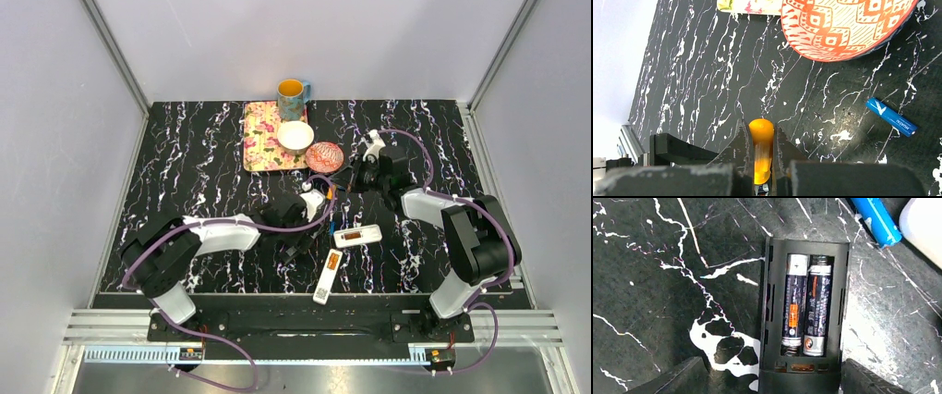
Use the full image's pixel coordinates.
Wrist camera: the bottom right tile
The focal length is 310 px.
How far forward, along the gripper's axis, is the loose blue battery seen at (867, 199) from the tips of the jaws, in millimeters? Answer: 49 mm
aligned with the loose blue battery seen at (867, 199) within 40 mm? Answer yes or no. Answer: no
